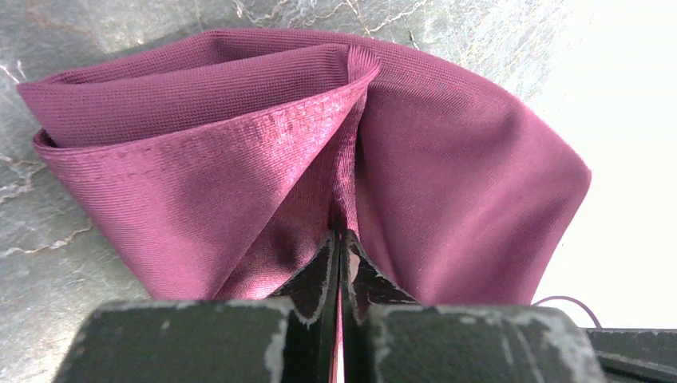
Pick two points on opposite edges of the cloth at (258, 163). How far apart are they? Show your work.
Real span ≈ 14.3 cm
Edges: (45, 160), (588, 170)
Span in pixels = sqrt((588 - 45)^2 + (170 - 160)^2) = 543 px
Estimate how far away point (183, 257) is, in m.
0.089
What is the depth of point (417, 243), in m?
0.110
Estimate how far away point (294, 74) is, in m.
0.083
